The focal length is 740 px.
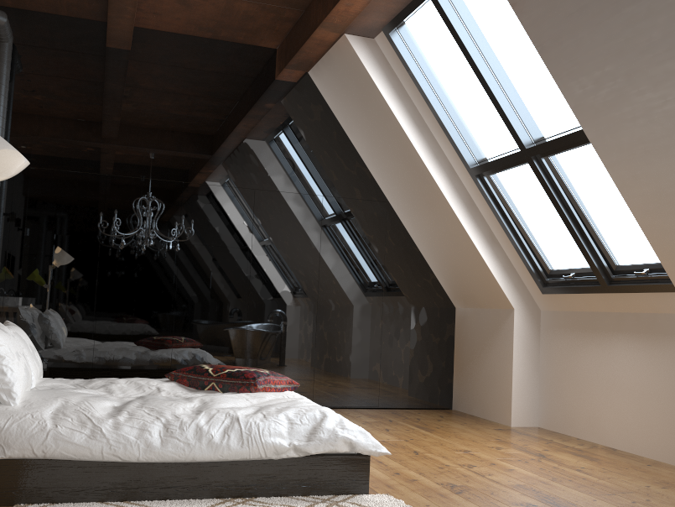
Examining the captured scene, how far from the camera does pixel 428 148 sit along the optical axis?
627 cm

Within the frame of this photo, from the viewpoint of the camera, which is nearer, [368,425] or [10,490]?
[10,490]

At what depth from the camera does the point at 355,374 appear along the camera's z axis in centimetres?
710

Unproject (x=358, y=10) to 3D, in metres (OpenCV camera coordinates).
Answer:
(0.15, -1.75, 5.34)

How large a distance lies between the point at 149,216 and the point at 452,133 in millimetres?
2738

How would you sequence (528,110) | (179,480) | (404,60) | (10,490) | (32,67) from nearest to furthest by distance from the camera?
(10,490), (179,480), (528,110), (404,60), (32,67)

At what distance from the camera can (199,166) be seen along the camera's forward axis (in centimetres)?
675

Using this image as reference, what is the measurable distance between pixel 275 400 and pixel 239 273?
9.12ft

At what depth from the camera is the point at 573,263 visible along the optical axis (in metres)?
5.84

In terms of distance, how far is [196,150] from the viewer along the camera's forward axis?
676cm

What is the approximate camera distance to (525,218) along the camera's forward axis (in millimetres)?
6016

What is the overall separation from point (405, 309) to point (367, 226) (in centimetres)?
90

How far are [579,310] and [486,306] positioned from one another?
3.42 ft

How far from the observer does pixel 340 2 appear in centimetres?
521

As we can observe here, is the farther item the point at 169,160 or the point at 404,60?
the point at 169,160

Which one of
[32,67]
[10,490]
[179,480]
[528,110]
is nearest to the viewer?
[10,490]

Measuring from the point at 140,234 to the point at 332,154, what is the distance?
1965 mm

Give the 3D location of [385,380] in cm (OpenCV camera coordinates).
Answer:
(46, 123, 719)

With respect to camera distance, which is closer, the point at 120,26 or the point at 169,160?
the point at 120,26

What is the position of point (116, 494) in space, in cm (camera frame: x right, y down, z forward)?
(-99, 108, 333)

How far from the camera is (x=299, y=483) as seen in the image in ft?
11.8

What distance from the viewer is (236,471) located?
138 inches

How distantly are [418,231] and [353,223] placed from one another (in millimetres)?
633
